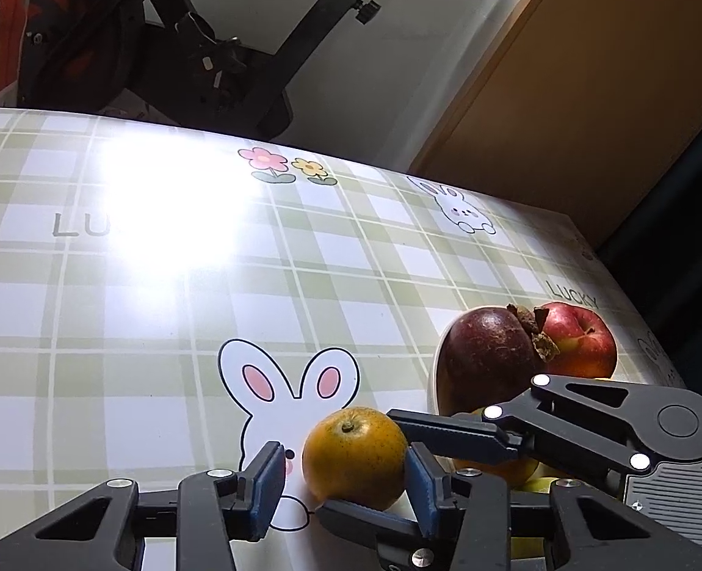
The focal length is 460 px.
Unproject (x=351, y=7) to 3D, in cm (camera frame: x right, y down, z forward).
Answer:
(0.3, -54.2, 76.9)

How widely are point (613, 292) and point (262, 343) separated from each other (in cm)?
47.6

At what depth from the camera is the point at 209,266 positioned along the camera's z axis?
240 millimetres

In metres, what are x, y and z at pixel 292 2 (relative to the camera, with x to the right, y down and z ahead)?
(-0.147, -0.761, 1.042)

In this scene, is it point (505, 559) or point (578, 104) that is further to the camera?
point (578, 104)

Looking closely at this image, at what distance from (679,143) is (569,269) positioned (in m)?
0.311

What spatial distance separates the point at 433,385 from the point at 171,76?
36.80 inches

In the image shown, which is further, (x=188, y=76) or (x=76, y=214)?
(x=188, y=76)

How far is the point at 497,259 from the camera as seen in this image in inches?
15.88

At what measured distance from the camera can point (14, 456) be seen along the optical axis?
0.414ft

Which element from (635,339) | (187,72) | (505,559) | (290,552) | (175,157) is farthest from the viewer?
(187,72)

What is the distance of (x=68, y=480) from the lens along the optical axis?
0.433 ft

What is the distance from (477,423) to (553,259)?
14.57 inches

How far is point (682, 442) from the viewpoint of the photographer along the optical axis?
127 millimetres

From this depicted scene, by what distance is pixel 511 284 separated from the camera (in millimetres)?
380

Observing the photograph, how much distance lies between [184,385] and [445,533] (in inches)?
5.19

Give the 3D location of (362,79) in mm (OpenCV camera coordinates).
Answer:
(36, -602, 1238)

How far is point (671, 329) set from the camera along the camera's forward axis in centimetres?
54.0

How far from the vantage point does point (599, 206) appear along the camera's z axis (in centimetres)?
62.2

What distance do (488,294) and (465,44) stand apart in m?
0.678

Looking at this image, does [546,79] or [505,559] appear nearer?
[505,559]

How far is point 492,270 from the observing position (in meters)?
0.384

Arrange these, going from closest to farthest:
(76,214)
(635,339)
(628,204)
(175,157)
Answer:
(76,214), (175,157), (635,339), (628,204)
